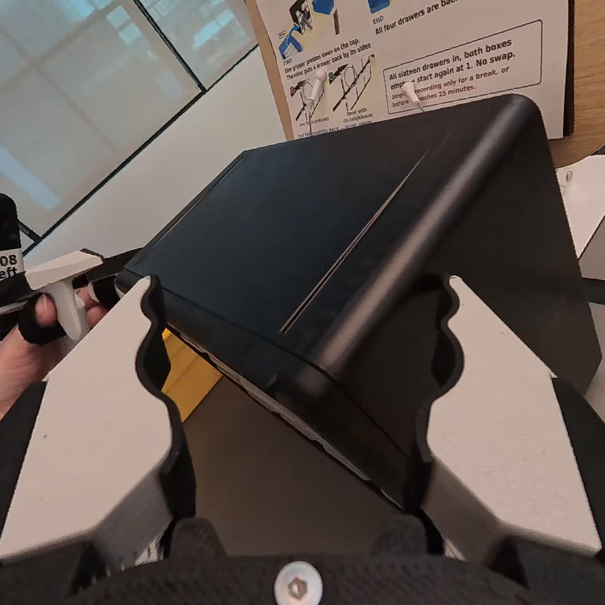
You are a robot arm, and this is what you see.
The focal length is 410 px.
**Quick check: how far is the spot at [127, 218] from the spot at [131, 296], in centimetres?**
299.3 centimetres

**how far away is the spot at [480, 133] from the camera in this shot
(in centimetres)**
16.8 centimetres

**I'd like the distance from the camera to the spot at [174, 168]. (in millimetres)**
2935 millimetres

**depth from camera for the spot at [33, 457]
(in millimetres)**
71 millimetres

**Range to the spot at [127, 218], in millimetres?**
2817 millimetres

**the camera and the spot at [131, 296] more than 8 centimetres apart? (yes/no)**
Yes

